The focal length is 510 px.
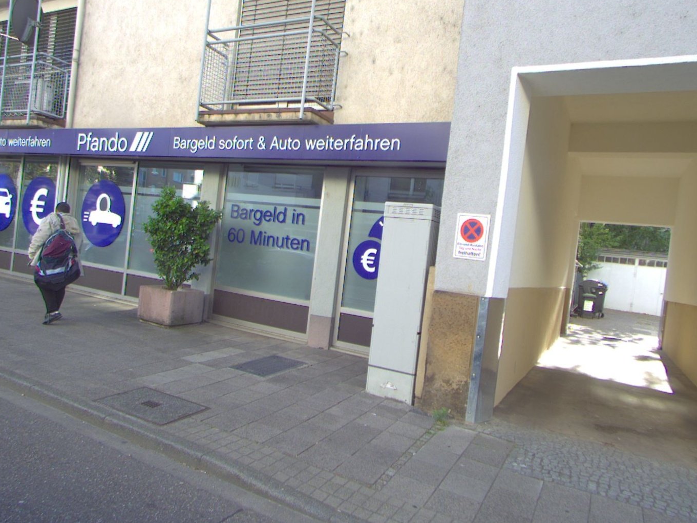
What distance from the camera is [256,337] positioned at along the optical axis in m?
7.33

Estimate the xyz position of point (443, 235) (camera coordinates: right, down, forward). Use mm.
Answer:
(885, -230, 4765)

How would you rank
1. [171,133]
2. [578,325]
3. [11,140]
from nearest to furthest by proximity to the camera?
1. [171,133]
2. [11,140]
3. [578,325]

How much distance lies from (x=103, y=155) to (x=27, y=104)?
7.59ft

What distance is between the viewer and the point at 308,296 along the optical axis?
718cm

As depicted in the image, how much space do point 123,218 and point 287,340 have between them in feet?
13.4

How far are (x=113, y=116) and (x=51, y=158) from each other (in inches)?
89.7

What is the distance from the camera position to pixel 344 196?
685 cm

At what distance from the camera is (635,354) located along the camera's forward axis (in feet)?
37.0

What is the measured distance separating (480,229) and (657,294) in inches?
1008

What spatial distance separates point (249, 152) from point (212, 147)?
2.23 feet

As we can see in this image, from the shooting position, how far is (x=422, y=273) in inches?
193

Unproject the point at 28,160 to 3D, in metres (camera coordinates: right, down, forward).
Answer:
(-7.11, -2.17, 11.12)

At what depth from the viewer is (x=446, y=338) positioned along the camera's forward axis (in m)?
4.70

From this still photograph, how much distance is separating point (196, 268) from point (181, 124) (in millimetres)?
2373

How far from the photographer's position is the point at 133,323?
23.6 ft

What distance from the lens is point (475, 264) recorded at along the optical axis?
182 inches

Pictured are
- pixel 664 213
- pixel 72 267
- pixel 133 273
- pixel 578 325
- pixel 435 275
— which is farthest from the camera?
pixel 578 325

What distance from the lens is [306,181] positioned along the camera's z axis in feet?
30.5

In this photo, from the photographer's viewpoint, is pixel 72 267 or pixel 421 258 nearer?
pixel 421 258

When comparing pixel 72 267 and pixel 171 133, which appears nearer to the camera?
pixel 72 267

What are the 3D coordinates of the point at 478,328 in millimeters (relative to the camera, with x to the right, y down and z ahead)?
(1164, 577, 4570)

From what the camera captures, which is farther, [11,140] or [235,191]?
[11,140]
